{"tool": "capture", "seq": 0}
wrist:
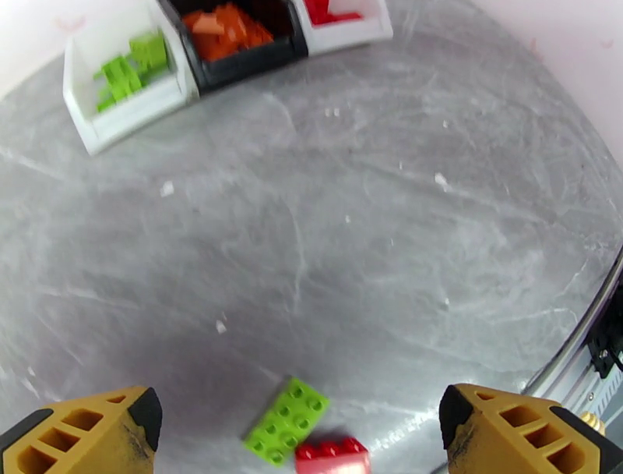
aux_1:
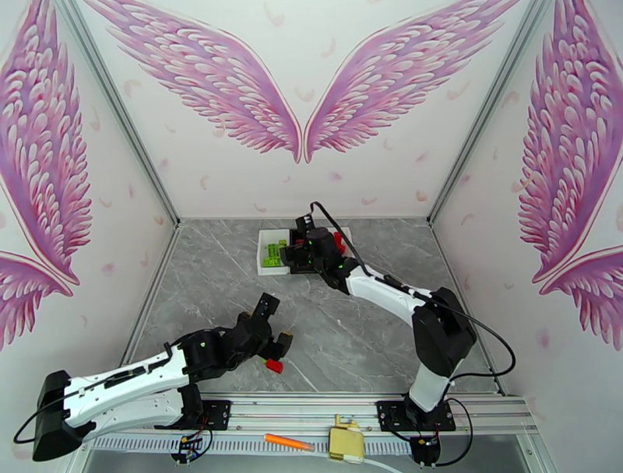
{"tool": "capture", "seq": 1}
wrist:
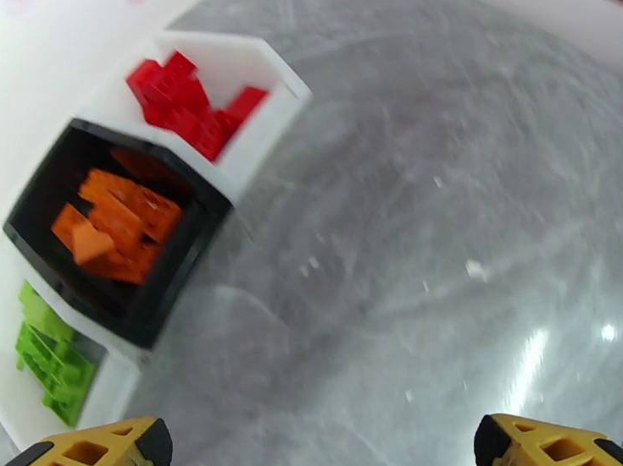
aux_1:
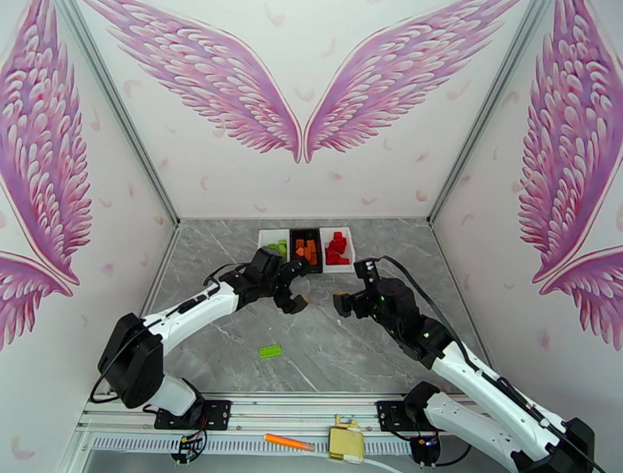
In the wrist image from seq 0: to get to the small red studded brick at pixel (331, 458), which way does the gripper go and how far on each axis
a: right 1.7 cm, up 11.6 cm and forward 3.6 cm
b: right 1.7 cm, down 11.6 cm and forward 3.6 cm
b: right 1.7 cm, down 11.6 cm and forward 3.6 cm
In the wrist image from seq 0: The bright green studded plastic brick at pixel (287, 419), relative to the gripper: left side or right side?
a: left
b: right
a: left
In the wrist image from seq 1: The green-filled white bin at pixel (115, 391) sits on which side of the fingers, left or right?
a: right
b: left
b: left
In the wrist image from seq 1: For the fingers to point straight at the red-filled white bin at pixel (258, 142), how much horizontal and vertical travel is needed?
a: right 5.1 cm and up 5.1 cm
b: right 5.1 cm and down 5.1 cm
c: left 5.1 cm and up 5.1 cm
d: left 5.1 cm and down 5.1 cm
c: left 5.1 cm and up 5.1 cm
